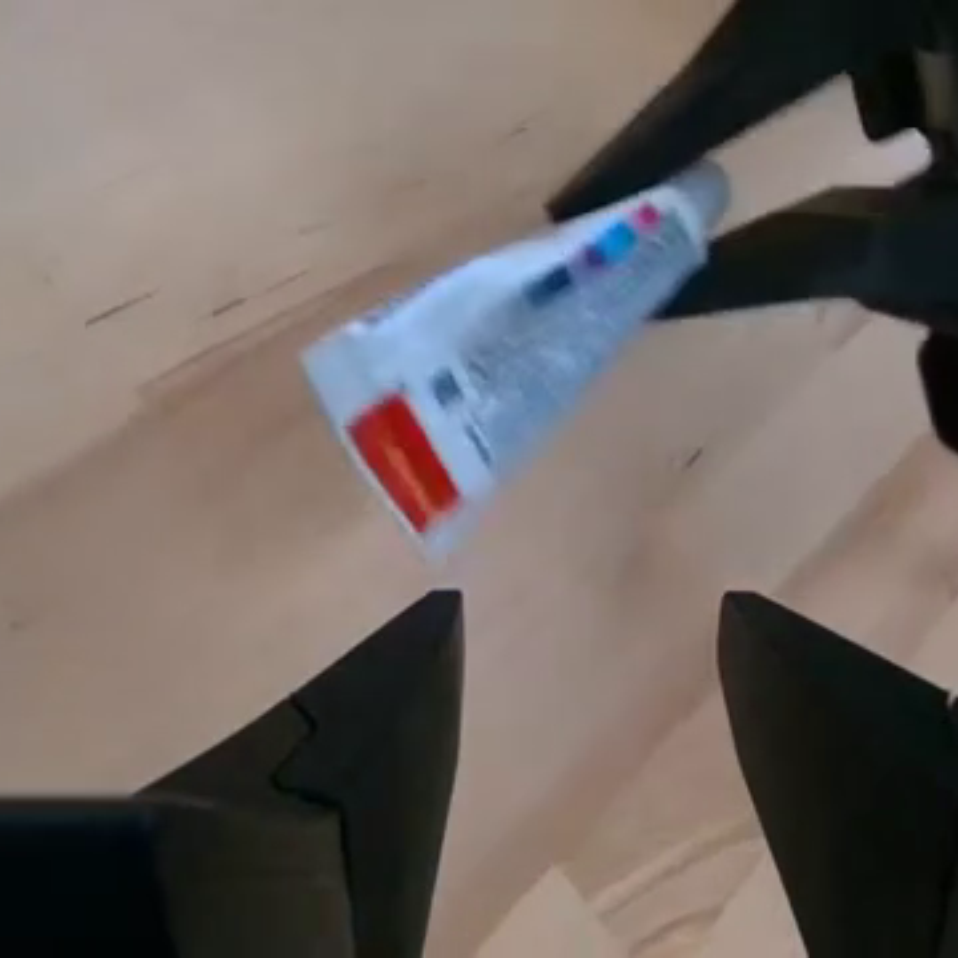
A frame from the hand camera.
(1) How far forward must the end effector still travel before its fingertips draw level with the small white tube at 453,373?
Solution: around 0.032 metres
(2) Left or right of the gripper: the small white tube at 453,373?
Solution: left
